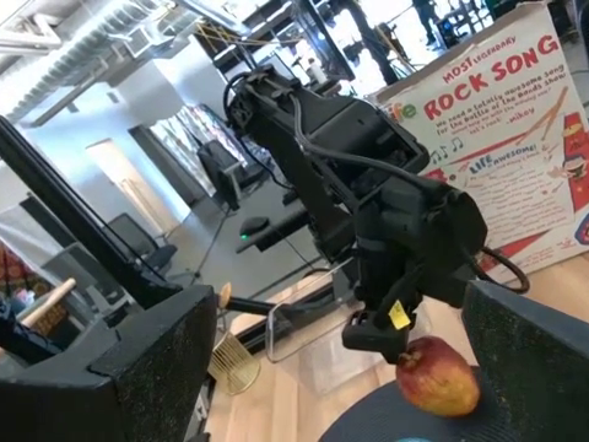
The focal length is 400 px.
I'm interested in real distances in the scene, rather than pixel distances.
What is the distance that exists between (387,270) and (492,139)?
219mm

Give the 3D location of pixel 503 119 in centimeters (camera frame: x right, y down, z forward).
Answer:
(24.0, -11.6, 44.5)

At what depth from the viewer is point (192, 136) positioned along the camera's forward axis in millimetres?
5242

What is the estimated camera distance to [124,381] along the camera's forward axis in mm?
62

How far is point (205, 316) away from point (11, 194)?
5246mm

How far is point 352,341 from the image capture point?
352mm

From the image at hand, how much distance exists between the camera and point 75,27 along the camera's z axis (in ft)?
13.600

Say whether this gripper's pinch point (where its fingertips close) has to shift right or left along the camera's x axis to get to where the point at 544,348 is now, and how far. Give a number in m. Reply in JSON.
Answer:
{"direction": "right", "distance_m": 0.035}

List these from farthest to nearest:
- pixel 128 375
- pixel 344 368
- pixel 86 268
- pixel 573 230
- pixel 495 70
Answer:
pixel 86 268
pixel 344 368
pixel 573 230
pixel 495 70
pixel 128 375

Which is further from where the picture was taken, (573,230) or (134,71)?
(134,71)

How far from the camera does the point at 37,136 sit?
4557 millimetres

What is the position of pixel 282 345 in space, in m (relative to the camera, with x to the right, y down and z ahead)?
(-0.018, 0.199, 0.633)

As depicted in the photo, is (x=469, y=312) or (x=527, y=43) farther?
(x=527, y=43)

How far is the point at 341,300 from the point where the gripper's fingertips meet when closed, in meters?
0.653

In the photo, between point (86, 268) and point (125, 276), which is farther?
point (86, 268)

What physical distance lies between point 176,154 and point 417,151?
205.57 inches

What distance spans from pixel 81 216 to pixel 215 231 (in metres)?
4.180

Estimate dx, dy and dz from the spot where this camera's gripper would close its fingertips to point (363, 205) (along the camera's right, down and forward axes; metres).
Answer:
(0.048, -0.033, 0.245)

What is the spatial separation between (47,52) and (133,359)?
16.441ft

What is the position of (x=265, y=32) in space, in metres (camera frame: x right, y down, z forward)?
(-0.350, -2.320, 4.894)

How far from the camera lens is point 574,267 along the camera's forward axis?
513 mm

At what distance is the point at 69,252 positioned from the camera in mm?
3248

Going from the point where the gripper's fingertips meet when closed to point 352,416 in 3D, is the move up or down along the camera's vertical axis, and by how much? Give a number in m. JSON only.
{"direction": "down", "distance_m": 0.242}

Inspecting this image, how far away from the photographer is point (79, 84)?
4.752 m

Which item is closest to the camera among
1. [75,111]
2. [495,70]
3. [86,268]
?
[495,70]

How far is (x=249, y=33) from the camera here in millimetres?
4919

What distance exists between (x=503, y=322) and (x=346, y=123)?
0.286 m
